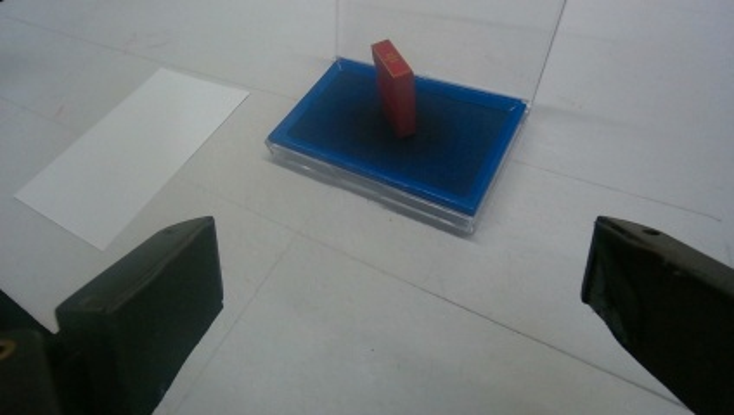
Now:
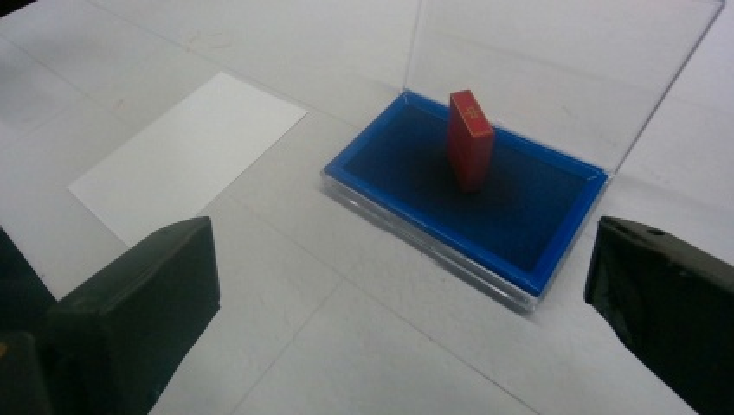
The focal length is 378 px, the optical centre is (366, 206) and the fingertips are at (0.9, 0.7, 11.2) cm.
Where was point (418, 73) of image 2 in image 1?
[347, 42]
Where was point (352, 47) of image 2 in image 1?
[285, 29]
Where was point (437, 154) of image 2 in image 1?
[372, 109]
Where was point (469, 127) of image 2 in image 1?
[390, 70]
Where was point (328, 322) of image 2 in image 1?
[286, 274]
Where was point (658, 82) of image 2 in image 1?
[550, 21]
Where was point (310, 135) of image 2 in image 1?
[254, 113]
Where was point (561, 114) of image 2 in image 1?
[483, 61]
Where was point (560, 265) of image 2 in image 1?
[490, 187]
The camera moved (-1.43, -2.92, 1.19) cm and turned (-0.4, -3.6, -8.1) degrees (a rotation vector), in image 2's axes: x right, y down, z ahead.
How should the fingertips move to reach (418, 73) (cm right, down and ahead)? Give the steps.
Match in image 1: (347, 42)
Lens distortion: small
Corrected for the turn = (347, 42) rotated by (0.4, 3.6, 8.1) degrees = (394, 39)
Parallax in y = 39 - 73 = -34 px
Pixels from centre = 39 - 206 = -167 px
Depth = (focal length * move down - pixels from centre * move ahead) / parallax = (378 * (-2.92) - (-167) * 1.19) / (-34) = (-1103.76 - (-198.73)) / (-34) = -905.03 / (-34) = 26.6 cm
Right of the camera = (x - centre x) * depth / focal length = (418 - 366) * 26.6 / 378 = 3.7 cm
Down from the camera = (y - centre y) * depth / focal length = (73 - 206) * 26.6 / 378 = -9.4 cm
Offset = (right, down, depth) - fingertips = (3.7, -9.4, 26.6) - (0.9, 0.7, 11.2) = (2.8, -10.1, 15.4) cm
Between the fingers? no
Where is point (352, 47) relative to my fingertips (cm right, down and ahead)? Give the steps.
Match in image 1: (285, 29)
Lens distortion: small
Corrected for the turn = (285, 29) rotated by (0.4, 3.6, 8.1) degrees = (335, 20)
Parallax in y = 20 - 47 = -27 px
Pixels from centre = 20 - 206 = -186 px
Depth = (focal length * move down - pixels from centre * move ahead) / parallax = (378 * (-2.92) - (-186) * 1.19) / (-27) = (-1103.76 - (-221.34)) / (-27) = -882.42 / (-27) = 32.7 cm
Right of the camera ≈ -1.2 cm
Down from the camera ≈ -13.9 cm
Offset = (right, down, depth) - fingertips = (-1.2, -13.9, 32.7) - (0.9, 0.7, 11.2) = (-2.1, -14.6, 21.5) cm
Between the fingers? no
